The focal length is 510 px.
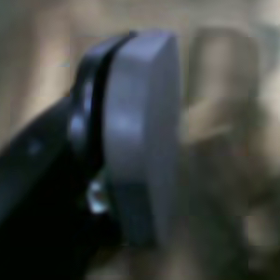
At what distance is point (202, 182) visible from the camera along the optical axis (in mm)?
166

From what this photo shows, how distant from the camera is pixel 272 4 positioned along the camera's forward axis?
164 millimetres

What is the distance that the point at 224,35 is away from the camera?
16.7 centimetres

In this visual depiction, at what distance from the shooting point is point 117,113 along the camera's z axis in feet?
0.289

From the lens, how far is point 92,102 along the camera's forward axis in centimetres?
9.0

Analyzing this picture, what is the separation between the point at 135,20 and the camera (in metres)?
0.176

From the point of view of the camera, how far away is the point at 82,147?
8.8 cm

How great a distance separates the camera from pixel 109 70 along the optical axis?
9.2cm

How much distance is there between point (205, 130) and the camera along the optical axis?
166mm
